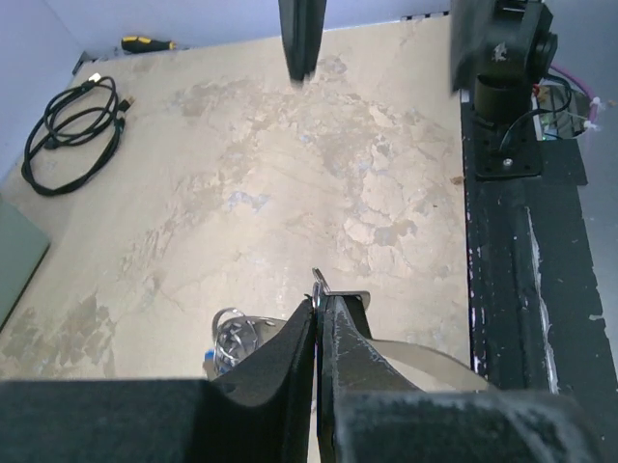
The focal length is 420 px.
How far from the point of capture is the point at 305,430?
0.09m

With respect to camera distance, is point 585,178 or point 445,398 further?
point 585,178

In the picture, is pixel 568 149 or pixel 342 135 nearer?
pixel 568 149

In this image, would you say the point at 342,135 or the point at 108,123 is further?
the point at 108,123

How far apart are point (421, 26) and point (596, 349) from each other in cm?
52.2

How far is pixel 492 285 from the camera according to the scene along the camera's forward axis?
38.3 centimetres

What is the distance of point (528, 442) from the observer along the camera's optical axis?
0.03m

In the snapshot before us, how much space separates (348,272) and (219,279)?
148 mm

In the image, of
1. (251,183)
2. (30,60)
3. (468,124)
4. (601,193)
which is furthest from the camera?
(30,60)

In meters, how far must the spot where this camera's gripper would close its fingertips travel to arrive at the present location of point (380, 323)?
0.27

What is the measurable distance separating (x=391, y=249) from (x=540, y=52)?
9.27 inches

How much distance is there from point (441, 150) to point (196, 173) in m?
0.33

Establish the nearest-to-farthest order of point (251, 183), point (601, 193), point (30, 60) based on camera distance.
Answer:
1. point (601, 193)
2. point (251, 183)
3. point (30, 60)

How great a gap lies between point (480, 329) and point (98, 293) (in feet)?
1.43

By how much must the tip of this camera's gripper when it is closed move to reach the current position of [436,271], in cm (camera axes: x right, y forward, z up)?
(12.4, 26.2, -1.5)

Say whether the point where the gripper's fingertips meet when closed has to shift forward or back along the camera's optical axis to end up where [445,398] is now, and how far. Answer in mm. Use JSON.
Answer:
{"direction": "back", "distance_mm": 116}

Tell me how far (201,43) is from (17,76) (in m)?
0.32

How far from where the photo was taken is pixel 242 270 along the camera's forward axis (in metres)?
0.48

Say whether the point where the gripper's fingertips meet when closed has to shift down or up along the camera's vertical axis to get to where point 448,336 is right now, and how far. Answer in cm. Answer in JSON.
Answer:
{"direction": "down", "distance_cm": 7.1}

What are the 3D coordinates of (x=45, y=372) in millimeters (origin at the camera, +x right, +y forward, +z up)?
(-288, 480, -156)

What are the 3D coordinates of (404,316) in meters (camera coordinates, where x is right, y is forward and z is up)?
(0.093, 0.395, -0.083)

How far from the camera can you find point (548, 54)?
0.36 metres

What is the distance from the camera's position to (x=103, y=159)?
650mm

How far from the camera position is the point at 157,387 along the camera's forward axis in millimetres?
35

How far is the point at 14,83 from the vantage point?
0.76 meters

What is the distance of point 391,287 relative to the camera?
1.360ft

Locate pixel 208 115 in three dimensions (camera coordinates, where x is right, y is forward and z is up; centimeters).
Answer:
(-15.3, 65.2, 17.8)
